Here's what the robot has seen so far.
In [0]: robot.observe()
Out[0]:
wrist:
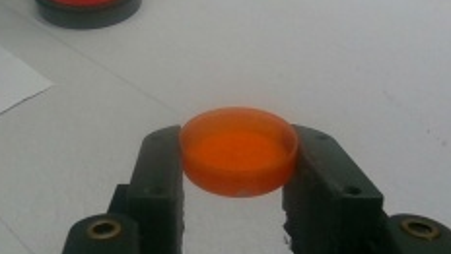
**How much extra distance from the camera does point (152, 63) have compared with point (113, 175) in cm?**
5.8cm.

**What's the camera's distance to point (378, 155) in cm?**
19.9cm.

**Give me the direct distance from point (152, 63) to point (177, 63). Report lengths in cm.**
1.4cm.

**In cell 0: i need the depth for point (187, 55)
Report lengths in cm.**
24.4cm.

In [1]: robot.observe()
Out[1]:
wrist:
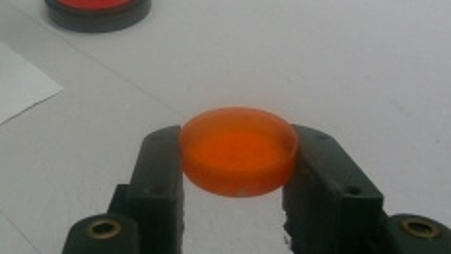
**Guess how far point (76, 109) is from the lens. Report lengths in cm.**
20.9cm.

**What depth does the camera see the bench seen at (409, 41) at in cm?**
27.4cm.

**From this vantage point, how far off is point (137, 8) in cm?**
26.1cm.

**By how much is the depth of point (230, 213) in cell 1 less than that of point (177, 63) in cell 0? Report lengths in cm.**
6.6cm.

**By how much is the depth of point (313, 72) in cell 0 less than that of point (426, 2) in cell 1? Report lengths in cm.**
7.2cm.

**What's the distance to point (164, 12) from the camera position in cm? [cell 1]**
27.9cm.

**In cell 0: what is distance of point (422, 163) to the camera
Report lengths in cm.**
19.7cm.

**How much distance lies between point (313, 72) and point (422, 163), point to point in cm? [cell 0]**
7.5cm.

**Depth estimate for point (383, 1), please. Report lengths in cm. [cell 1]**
30.9cm.

